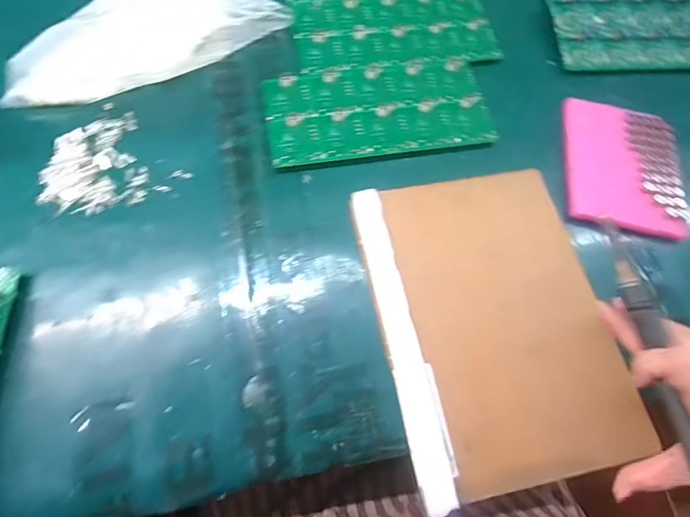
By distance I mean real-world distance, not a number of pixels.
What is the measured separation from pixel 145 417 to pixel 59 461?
0.060m

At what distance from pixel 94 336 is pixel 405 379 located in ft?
0.811

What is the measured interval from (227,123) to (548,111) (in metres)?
0.341

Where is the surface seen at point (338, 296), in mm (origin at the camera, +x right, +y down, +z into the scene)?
(-6, 31, 370)

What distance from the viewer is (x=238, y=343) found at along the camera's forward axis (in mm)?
354

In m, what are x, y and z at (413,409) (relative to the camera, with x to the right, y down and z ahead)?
(0.052, 0.114, 0.344)

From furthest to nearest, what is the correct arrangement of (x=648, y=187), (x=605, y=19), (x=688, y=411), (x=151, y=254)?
1. (x=605, y=19)
2. (x=648, y=187)
3. (x=151, y=254)
4. (x=688, y=411)

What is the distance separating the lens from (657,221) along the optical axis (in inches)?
16.24

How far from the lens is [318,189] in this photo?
407 mm

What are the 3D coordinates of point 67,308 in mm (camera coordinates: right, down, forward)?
(-224, 38, 349)

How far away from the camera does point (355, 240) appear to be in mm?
390

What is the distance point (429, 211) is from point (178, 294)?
233 millimetres

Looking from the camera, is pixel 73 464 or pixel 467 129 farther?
pixel 467 129

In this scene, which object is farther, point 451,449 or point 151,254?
point 151,254

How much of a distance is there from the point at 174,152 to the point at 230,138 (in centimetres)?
5.4

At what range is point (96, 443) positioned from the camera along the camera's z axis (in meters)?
0.323

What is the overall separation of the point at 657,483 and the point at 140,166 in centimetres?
47.5

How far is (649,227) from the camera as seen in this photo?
1.360 feet

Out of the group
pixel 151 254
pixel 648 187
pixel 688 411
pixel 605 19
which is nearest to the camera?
pixel 688 411

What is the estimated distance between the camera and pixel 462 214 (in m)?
0.407

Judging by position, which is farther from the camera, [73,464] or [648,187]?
[648,187]

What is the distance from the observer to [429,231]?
1.293 feet

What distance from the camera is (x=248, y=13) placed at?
42.9cm
